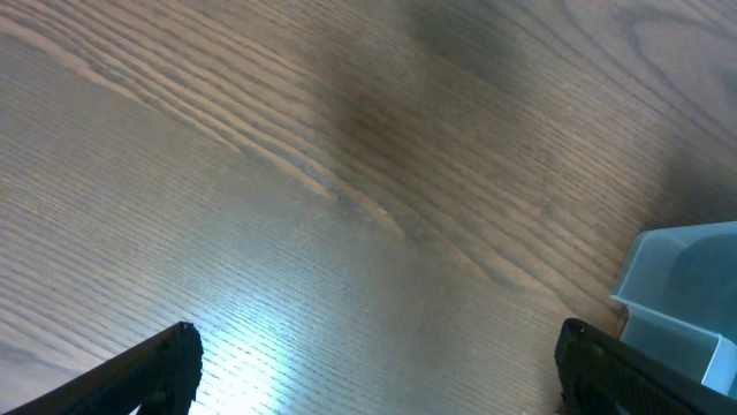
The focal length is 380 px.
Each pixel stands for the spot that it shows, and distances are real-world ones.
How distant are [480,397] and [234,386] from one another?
188 millimetres

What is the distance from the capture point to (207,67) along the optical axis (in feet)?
0.917

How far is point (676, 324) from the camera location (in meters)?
0.223

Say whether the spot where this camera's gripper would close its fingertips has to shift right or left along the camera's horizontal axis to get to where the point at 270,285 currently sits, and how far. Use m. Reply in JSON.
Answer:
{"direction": "left", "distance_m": 0.075}

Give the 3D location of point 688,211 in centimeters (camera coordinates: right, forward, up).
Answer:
(27.2, 31.7, -0.3)

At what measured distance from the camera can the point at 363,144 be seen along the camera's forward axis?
11.40 inches

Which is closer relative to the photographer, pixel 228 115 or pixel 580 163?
pixel 228 115

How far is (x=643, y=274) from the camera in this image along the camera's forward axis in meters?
0.275

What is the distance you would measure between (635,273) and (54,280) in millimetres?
428

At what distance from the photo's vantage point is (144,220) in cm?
27.0

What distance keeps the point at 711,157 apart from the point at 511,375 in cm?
25.7

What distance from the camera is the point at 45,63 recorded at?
26.7 centimetres

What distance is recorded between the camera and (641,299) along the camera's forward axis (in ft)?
0.878

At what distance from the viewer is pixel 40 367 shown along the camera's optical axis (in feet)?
0.850

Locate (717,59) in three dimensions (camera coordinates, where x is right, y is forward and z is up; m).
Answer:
(0.305, 0.326, 0.131)

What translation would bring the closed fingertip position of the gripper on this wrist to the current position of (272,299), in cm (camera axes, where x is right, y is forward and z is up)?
(-7.3, 18.2, -3.4)

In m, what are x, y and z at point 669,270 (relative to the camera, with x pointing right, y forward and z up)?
(0.199, 0.247, -0.041)

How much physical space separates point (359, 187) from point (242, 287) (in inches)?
4.52

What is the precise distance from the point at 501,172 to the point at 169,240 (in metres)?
0.259

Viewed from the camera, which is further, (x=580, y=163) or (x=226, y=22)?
(x=580, y=163)

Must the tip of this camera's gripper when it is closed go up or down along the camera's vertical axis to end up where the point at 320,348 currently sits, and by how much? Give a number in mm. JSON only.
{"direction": "down", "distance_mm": 71}

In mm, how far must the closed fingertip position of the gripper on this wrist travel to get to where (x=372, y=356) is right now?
205

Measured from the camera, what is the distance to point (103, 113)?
0.270m

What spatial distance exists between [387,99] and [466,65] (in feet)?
0.236
